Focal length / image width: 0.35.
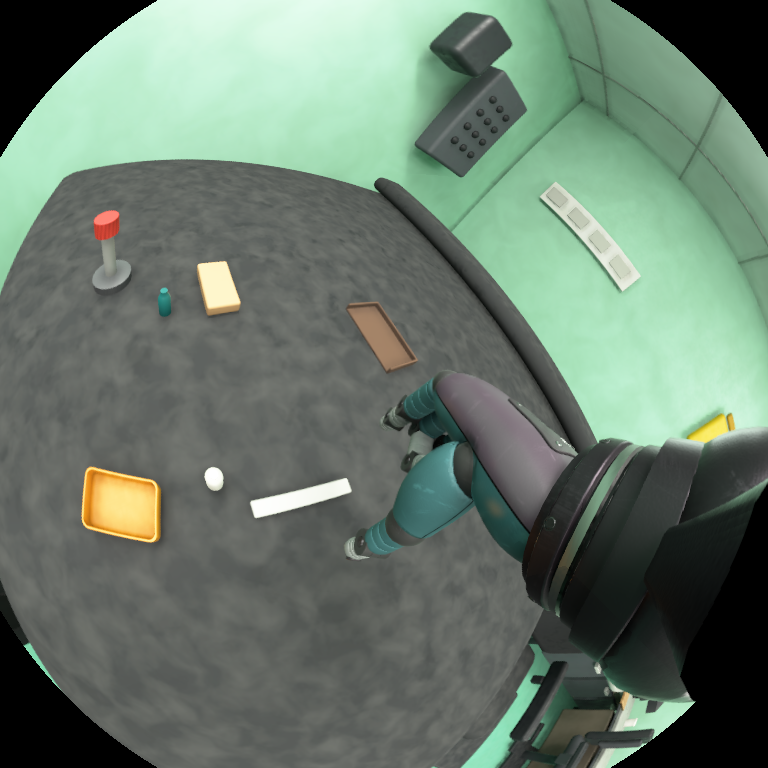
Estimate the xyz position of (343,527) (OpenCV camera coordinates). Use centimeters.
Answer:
(-5.5, 19.5, 32.6)

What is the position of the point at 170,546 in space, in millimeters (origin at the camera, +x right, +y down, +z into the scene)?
(-239, 182, 194)

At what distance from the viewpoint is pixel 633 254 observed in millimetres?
1408

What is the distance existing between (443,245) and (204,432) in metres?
1.16

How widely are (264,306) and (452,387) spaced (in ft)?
1.40

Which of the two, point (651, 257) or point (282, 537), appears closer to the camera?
point (282, 537)

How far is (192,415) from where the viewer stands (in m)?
0.29

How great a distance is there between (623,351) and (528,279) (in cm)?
114.4

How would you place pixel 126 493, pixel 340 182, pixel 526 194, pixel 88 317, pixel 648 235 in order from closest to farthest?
pixel 126 493 → pixel 88 317 → pixel 340 182 → pixel 648 235 → pixel 526 194

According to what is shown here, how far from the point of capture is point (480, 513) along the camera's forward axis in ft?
0.26

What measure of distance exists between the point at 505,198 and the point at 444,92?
1.37 metres

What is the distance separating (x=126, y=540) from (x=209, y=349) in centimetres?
29.0

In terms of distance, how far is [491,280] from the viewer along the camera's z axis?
1067 millimetres

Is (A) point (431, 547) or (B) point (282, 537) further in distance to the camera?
(A) point (431, 547)

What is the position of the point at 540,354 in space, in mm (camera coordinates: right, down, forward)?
(629, -119, 950)

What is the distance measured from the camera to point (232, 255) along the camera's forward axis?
0.45 m

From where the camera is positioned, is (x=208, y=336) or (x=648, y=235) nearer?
(x=208, y=336)

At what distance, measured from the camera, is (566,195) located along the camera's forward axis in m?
1.60

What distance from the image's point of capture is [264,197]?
628 mm

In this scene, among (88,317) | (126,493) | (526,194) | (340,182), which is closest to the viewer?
(126,493)

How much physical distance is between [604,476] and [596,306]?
265.7 cm

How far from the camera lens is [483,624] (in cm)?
33.3

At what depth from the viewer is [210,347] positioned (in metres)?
0.34
